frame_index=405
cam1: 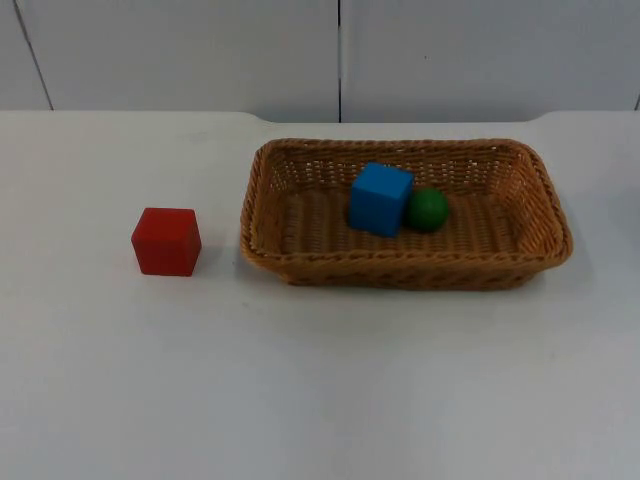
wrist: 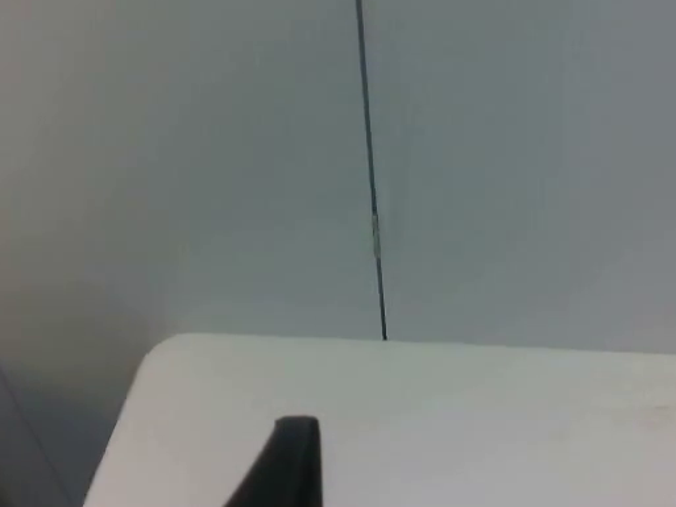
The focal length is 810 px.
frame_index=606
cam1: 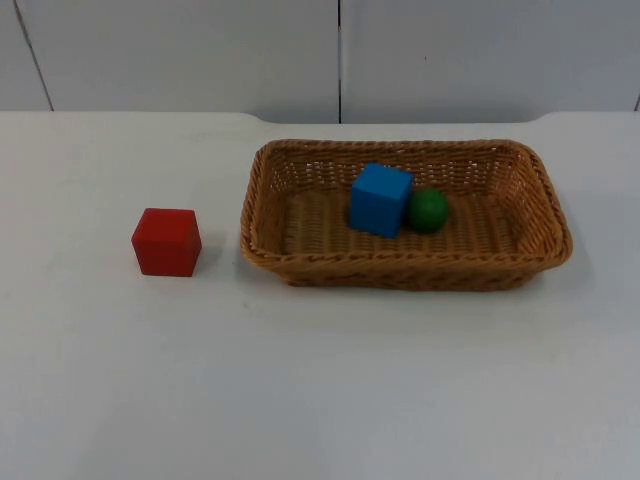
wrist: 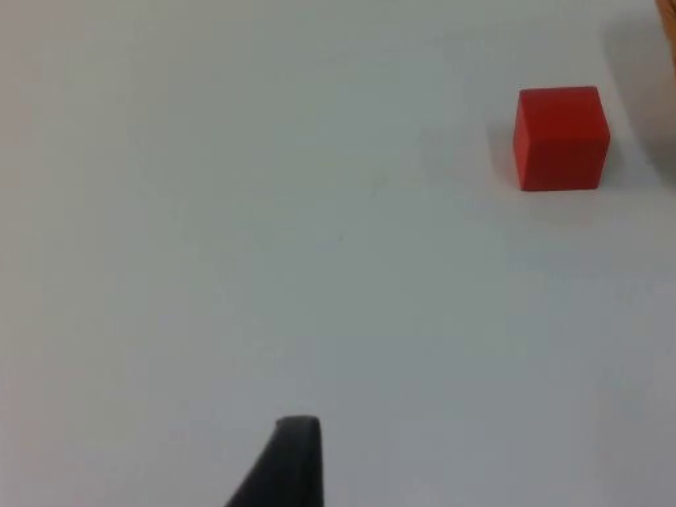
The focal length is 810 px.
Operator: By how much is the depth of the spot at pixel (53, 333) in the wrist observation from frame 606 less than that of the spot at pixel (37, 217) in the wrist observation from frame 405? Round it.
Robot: 0.18 meters
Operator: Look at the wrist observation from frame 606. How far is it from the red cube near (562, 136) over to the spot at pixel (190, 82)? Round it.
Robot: 0.29 meters
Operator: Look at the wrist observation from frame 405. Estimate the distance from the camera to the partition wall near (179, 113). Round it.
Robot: 0.57 meters
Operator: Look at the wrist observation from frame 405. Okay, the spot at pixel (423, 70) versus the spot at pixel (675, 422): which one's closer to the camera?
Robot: The spot at pixel (423, 70)
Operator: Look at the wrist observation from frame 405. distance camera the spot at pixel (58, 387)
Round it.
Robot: 0.83 meters
